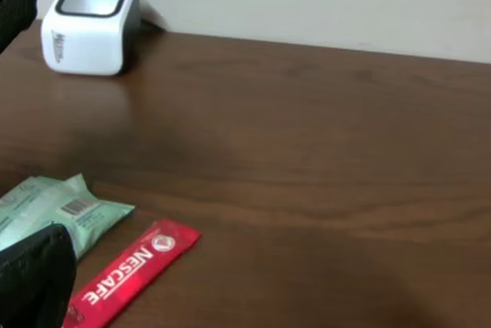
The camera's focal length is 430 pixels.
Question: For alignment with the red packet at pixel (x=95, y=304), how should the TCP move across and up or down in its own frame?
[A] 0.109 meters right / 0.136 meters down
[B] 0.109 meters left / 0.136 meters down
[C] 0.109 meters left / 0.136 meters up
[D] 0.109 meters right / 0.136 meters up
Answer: B

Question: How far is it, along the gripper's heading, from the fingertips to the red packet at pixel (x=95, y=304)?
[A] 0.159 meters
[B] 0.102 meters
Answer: B

